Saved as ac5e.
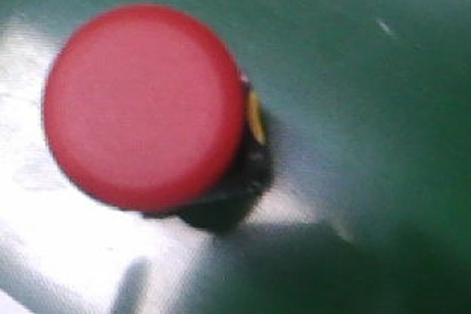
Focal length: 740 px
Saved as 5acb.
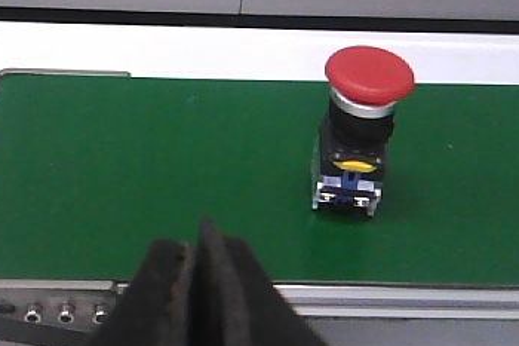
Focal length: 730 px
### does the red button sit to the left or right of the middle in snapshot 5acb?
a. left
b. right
b.

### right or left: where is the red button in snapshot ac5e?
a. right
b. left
b.

